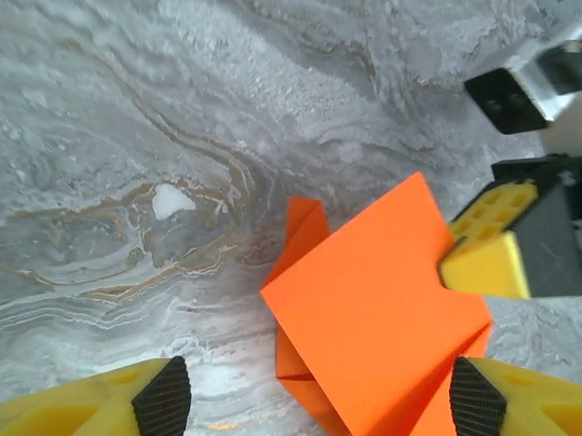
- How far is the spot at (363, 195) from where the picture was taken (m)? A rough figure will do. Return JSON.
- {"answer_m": 0.29}
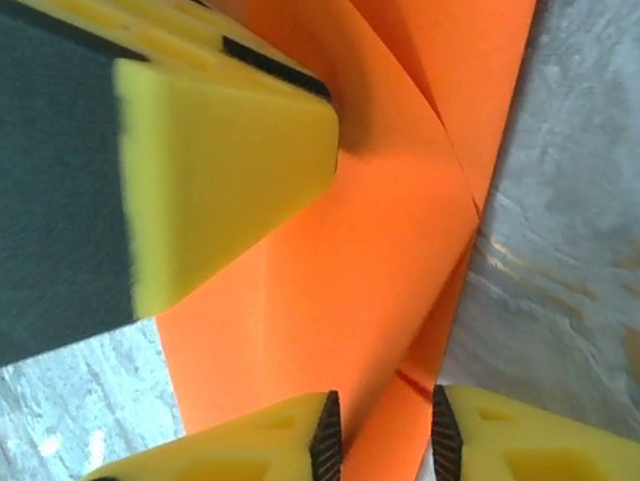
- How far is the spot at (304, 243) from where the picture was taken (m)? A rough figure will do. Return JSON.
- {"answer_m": 0.12}
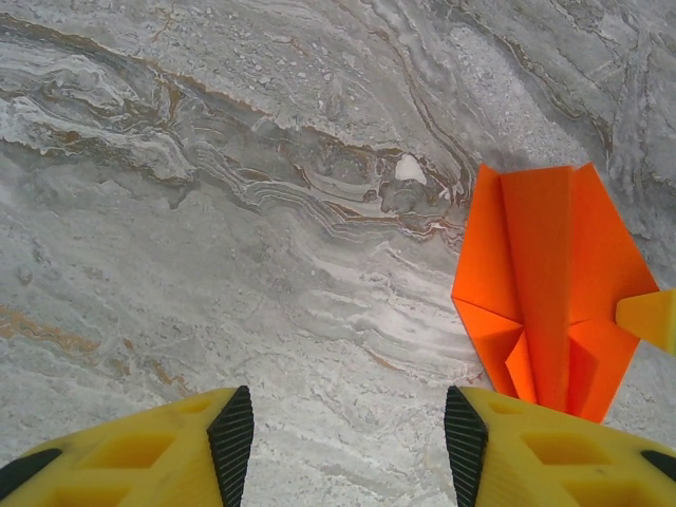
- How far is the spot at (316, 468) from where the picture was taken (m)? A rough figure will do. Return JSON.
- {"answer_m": 0.19}
